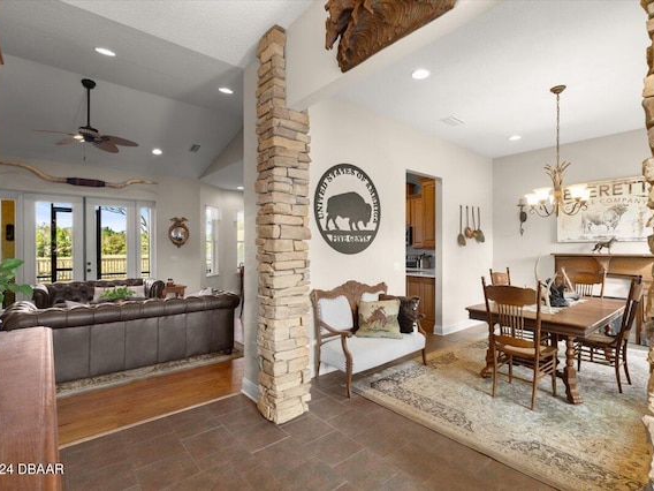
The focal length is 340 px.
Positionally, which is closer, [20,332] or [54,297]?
[20,332]

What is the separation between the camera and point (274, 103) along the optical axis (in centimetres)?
266

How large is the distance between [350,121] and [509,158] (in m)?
3.59

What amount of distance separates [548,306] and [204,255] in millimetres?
7046

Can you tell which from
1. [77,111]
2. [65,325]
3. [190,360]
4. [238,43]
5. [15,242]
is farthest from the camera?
[15,242]

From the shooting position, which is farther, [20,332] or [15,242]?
[15,242]

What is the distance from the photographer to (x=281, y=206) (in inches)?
105

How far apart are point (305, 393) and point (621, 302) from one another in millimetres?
3441

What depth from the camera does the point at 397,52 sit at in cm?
200

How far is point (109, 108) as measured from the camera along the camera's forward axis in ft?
16.5

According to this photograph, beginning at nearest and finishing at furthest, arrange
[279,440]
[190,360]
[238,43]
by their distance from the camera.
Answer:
1. [279,440]
2. [238,43]
3. [190,360]

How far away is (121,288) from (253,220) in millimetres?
3623

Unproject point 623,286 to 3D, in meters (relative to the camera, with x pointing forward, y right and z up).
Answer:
(4.66, 4.23, -0.58)

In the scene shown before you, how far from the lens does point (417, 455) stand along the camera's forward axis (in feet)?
7.09

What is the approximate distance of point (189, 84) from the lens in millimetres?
4013

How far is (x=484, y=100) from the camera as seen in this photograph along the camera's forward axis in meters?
3.76

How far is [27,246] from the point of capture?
6340mm

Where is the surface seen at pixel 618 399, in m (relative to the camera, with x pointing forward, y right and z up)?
(2.84, 2.55, -1.34)

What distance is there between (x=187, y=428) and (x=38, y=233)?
6059mm

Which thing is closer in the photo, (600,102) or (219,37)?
(219,37)

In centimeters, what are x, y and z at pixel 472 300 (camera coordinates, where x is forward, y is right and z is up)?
(562, 247, -93)

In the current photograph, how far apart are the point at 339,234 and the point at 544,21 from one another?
8.09 feet

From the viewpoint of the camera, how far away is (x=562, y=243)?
17.3 ft
